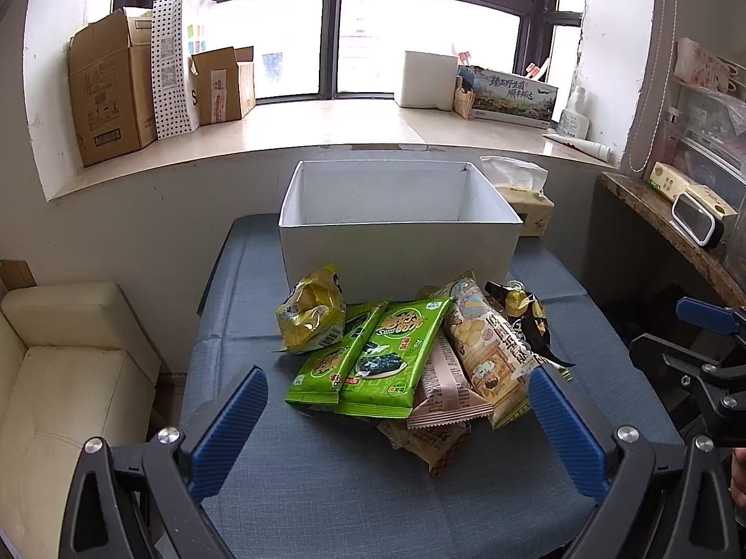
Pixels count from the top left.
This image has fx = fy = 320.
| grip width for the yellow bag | 7.7 cm |
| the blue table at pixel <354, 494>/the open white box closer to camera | the blue table |
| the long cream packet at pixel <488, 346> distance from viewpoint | 27.5 cm |
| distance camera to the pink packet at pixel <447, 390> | 24.1 cm |
